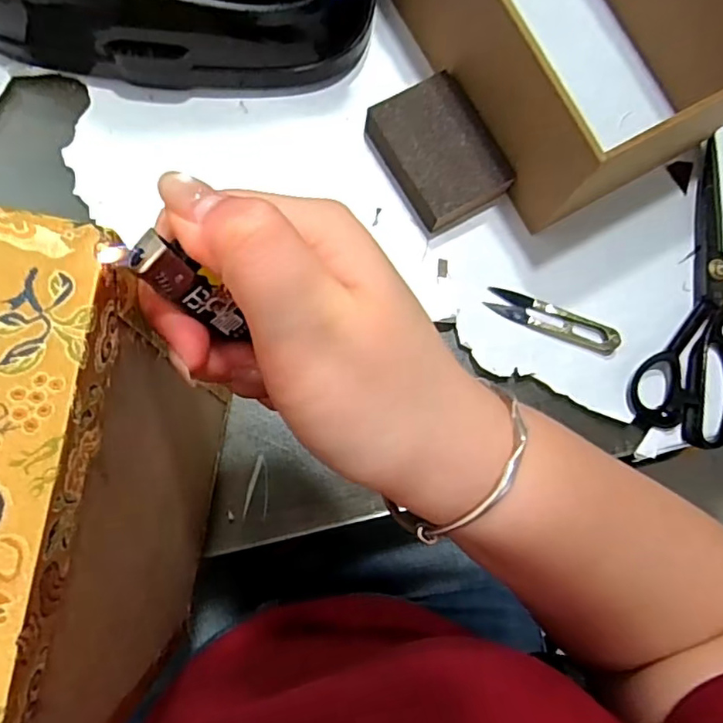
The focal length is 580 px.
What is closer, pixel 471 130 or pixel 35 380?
pixel 35 380

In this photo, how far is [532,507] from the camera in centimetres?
19.6

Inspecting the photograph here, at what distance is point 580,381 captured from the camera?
438 millimetres

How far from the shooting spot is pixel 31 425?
0.452 feet

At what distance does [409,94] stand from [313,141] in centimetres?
7.7

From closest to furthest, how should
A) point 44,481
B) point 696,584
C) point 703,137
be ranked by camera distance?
point 44,481 < point 696,584 < point 703,137

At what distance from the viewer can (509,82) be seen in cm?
43.2

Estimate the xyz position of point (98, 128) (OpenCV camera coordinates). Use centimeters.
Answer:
(-19.5, -17.1, 43.8)

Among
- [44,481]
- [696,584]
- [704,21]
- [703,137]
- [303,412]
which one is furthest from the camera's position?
[703,137]

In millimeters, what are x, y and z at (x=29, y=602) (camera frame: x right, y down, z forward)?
(-78, 57, 131)

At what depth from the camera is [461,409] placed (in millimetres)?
180

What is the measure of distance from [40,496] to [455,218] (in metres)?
0.36

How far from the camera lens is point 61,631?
0.15m

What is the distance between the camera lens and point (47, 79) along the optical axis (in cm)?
44.0

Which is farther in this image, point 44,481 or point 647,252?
point 647,252

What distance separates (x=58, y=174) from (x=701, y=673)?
0.49 metres

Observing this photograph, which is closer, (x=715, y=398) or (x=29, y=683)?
(x=29, y=683)

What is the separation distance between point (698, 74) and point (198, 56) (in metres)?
0.36

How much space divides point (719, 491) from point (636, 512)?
128.5cm

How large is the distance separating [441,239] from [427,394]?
0.975ft

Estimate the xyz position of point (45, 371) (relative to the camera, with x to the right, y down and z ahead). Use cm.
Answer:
(-7.7, 0.3, 14.0)

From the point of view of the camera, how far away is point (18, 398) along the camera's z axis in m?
0.14

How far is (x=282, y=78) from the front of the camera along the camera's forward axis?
458 mm
